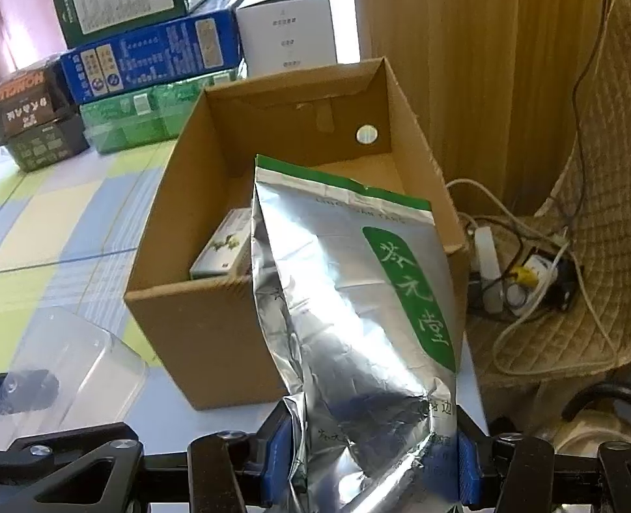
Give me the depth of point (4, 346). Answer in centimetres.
46.4 cm
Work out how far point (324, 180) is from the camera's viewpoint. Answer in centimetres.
16.1 cm
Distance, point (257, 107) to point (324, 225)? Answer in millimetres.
437 mm
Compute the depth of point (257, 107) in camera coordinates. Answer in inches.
21.4 in
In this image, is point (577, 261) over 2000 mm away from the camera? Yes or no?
No
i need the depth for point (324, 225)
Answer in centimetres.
14.5 cm
